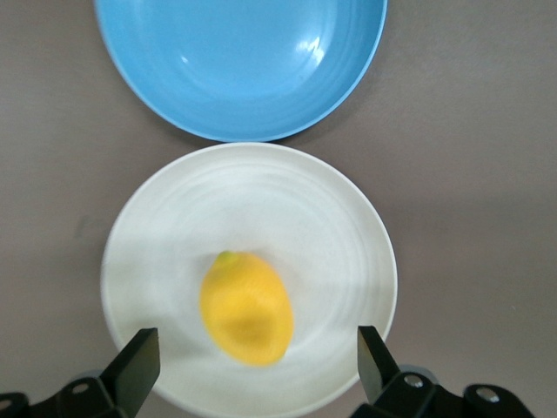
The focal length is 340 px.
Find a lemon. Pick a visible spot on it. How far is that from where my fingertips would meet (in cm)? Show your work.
Where the fingertips would meet: pixel (258, 333), depth ≈ 16.4 cm
Lemon: pixel (244, 304), depth ≈ 25.1 cm
Forward = object depth - fingertip depth = 25.1 - 16.4 = 8.7 cm
Right of the fingertips ≈ -1.6 cm
Down from the fingertips ≈ 1.0 cm
Straight-line distance = sqrt(forward^2 + right^2 + down^2) = sqrt(8.7^2 + (-1.6)^2 + 1.0^2) = 8.9 cm
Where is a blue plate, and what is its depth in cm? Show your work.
Position in the image: (232, 70)
Edges: (119, 70), (365, 70)
Size in the image = 365 - 119 = 246 px
Actual size ≈ 18.5 cm
Distance from the camera = focal length * actual size / size in the image = 340 * 18.5 / 246 = 25.6 cm
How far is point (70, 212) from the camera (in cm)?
30.4
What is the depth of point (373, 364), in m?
0.121
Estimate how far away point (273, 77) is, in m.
0.272
